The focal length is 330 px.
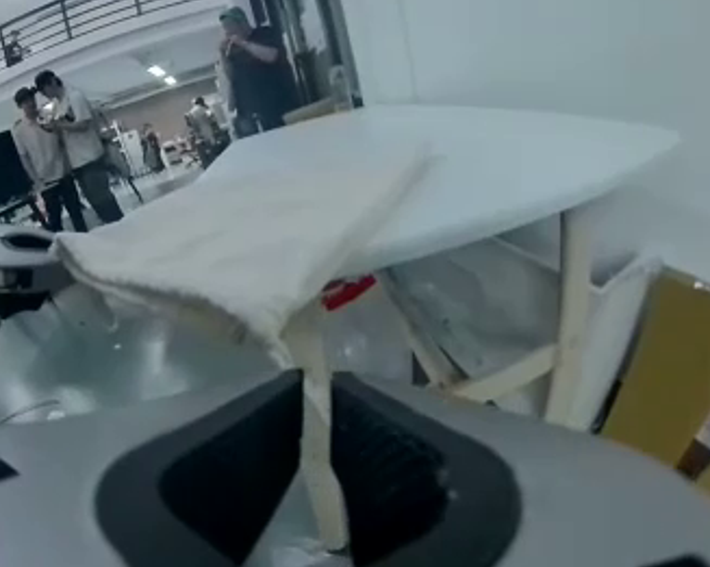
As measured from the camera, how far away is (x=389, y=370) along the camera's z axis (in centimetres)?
67.4

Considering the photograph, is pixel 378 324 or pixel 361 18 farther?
pixel 361 18

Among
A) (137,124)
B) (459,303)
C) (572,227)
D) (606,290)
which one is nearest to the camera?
(572,227)

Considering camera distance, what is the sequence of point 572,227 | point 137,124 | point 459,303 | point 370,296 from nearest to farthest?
point 572,227
point 370,296
point 459,303
point 137,124

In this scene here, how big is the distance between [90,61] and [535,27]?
698.3 cm

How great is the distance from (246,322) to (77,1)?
7.575m

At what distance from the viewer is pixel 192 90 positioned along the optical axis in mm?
4987

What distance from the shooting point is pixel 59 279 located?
0.217 m

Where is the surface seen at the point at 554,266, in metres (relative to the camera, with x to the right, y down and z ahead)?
(0.347, -0.018, 0.538)

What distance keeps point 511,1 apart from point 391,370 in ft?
2.698

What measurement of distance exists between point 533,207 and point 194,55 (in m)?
6.802

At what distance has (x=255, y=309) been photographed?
159mm

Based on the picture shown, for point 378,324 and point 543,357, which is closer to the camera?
point 543,357

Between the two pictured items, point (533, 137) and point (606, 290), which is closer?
point (533, 137)

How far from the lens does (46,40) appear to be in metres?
3.239

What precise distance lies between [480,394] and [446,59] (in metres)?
0.835

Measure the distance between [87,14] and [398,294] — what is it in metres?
7.336

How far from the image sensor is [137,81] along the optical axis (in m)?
4.483

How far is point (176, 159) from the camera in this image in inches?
202.34

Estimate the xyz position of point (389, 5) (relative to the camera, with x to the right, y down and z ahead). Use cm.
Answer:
(14.7, -91.2, 84.4)

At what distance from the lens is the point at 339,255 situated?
0.654 ft

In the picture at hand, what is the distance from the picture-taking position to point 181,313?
0.178 meters

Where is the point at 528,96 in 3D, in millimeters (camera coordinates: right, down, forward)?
(399, -390, 610)
